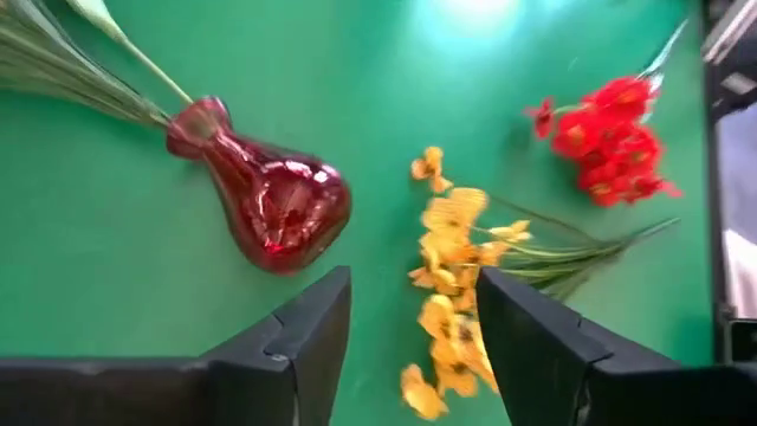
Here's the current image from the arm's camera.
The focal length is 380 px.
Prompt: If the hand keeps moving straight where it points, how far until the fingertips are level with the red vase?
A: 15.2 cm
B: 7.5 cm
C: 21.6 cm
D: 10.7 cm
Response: D

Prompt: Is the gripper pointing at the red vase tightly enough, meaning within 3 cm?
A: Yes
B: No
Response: B

